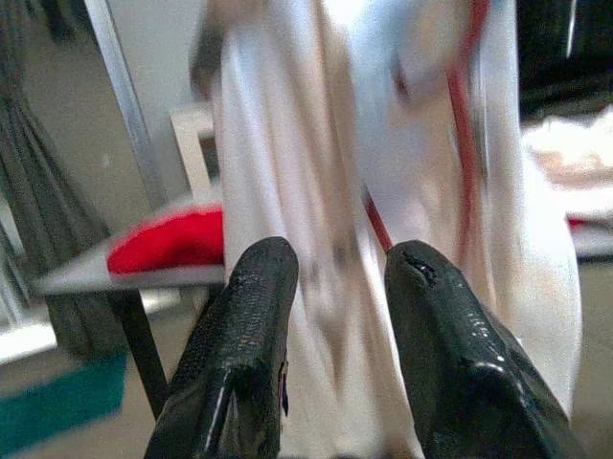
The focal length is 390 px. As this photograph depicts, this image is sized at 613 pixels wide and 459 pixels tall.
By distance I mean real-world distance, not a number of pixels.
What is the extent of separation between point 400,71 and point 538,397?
0.196 m

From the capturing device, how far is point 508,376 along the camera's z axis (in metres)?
0.057

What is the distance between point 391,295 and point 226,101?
0.238m

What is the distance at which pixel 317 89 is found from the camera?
242 millimetres

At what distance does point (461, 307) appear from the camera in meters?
0.066

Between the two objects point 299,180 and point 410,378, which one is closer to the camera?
point 410,378

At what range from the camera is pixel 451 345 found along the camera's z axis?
0.062 meters

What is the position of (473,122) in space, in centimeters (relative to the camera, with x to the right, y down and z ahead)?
(9.0, -5.9, 20.7)

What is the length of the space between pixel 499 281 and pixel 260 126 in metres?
0.188

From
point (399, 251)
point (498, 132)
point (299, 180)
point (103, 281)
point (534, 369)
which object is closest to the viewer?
point (534, 369)

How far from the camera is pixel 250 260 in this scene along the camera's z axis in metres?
0.083

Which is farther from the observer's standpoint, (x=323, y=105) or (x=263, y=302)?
(x=323, y=105)

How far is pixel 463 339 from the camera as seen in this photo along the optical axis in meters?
0.061

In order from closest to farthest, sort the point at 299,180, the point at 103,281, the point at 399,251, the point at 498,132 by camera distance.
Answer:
the point at 399,251, the point at 498,132, the point at 299,180, the point at 103,281

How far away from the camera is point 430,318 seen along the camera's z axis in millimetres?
69

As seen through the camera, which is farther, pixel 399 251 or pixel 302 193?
pixel 302 193

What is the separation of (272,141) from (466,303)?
23.1 cm

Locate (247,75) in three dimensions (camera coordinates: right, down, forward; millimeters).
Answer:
(-44, -112, 275)

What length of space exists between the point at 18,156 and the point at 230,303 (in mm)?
1466

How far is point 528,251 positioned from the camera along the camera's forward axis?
0.671 ft

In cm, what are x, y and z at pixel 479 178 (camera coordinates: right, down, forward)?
(9.6, -3.0, 21.6)

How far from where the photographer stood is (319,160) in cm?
26.1

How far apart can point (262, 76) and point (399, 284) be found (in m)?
0.226
